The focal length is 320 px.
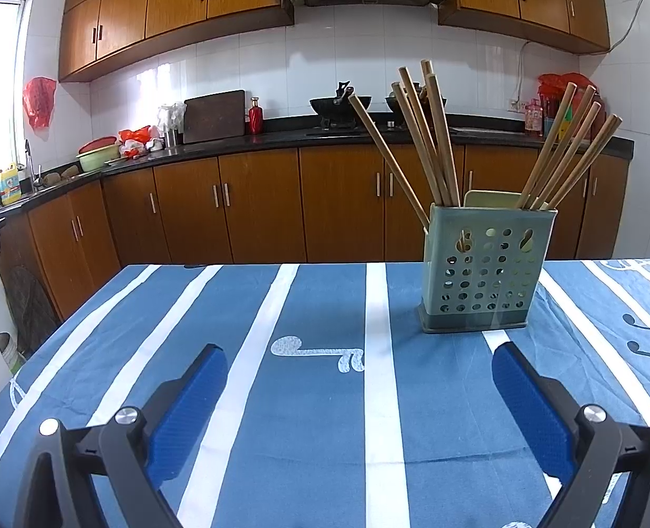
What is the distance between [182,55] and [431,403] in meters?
2.267

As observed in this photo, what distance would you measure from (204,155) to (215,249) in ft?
1.542

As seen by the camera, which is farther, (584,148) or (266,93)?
(266,93)

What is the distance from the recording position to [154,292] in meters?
0.444

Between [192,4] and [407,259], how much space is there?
1.803 m

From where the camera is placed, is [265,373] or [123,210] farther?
[123,210]

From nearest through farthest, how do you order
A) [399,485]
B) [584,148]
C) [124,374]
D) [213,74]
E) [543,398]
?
[543,398]
[399,485]
[124,374]
[584,148]
[213,74]

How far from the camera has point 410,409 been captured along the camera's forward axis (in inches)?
9.51

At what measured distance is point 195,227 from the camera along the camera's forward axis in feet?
4.991

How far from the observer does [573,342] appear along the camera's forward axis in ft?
0.902

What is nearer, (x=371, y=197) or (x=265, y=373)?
(x=265, y=373)

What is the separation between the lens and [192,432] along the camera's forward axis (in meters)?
0.084

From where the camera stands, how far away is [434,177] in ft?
0.817

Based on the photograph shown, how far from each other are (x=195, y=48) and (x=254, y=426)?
2186 millimetres

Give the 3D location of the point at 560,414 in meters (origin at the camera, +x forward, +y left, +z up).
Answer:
(0.059, -0.059, -0.039)

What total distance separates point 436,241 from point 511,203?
11.3 cm

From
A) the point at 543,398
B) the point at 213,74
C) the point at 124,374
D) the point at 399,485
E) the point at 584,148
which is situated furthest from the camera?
the point at 213,74

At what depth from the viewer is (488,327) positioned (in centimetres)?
32.0

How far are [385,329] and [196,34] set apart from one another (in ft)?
6.425

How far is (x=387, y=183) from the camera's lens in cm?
138.9

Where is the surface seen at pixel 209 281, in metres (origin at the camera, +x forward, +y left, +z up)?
(0.466, 0.175, -0.027)

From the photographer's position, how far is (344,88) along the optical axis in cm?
137.0

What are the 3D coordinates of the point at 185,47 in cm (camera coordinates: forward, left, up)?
(160.5, 95.4, 138.2)
